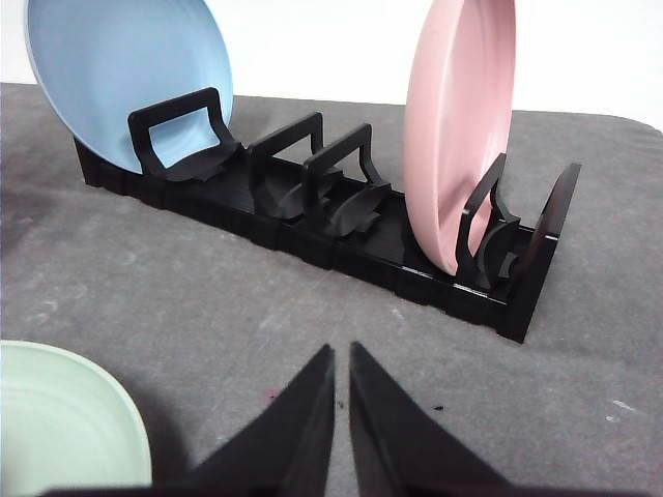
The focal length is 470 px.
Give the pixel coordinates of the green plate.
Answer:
(62, 415)

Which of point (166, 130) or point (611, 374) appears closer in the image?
point (611, 374)

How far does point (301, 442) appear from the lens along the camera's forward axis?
77mm

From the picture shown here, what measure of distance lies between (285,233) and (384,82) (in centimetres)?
41.2

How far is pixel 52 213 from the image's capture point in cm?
39.1

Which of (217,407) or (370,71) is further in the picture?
(370,71)

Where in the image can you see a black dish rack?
(332, 222)

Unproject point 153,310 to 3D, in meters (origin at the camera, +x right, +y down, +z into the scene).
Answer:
(-0.120, 0.041, 0.302)

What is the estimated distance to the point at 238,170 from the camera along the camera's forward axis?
18.20 inches

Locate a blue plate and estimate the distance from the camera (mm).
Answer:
(125,78), 418 mm

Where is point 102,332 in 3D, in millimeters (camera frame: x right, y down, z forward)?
(-143, 52, 283)

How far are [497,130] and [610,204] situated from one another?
167 millimetres

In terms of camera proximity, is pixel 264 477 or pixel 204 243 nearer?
pixel 264 477

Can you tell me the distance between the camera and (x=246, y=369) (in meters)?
0.266

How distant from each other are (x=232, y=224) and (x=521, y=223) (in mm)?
253

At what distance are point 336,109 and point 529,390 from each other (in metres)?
0.497

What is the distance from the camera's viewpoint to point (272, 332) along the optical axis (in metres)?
0.292

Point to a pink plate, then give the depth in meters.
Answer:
(461, 124), 0.350 meters

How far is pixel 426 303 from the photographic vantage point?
317mm

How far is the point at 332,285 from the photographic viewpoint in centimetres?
33.3

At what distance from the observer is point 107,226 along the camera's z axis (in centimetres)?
38.1
